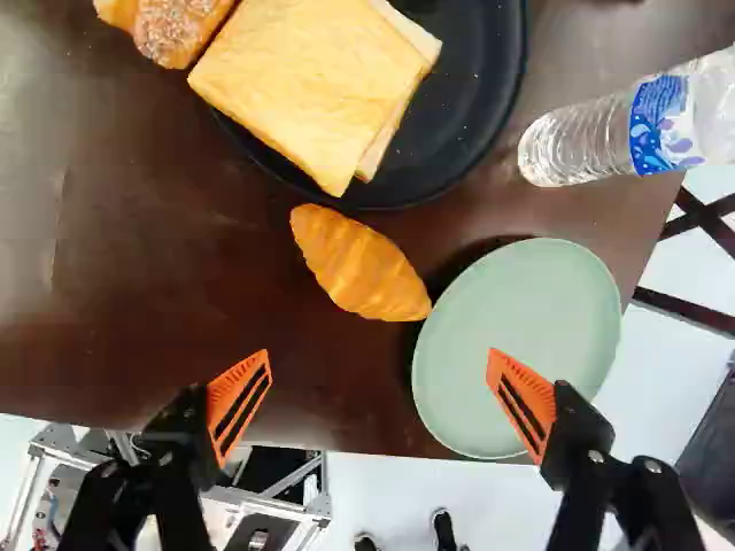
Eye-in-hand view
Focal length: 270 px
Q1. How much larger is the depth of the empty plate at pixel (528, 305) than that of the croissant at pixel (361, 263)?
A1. 88 mm

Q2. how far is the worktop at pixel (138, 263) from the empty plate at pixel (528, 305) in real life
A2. 356 mm

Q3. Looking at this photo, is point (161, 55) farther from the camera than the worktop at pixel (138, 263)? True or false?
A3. false

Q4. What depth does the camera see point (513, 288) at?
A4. 281 mm

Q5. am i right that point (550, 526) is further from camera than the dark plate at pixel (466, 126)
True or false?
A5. true

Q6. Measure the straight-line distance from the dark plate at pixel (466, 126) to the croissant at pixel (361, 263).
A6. 149 mm

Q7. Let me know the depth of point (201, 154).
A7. 199 mm

